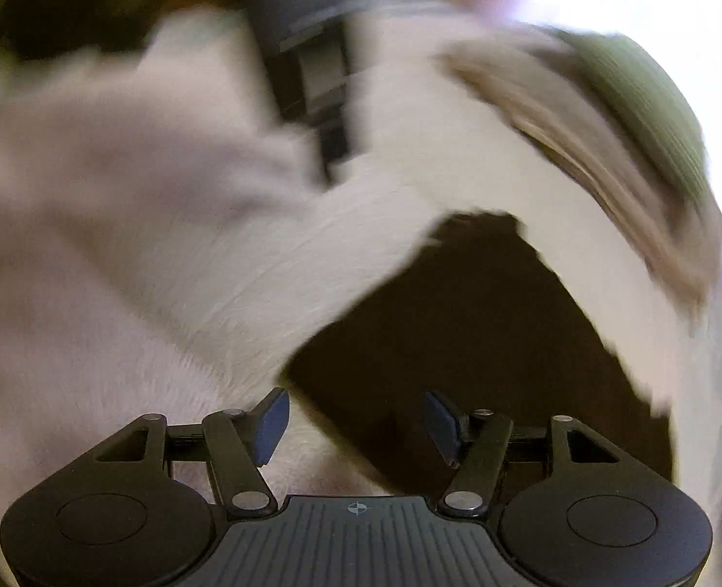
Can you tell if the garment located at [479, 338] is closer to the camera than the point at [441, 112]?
Yes.
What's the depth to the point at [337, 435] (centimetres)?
That's 18.0 centimetres.
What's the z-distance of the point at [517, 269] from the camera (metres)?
I'd estimate 0.316 metres.
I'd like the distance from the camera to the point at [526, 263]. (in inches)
Maybe 12.8 inches.
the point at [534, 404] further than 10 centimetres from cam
Yes.
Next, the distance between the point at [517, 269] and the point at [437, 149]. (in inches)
Best guess: 6.2 inches.
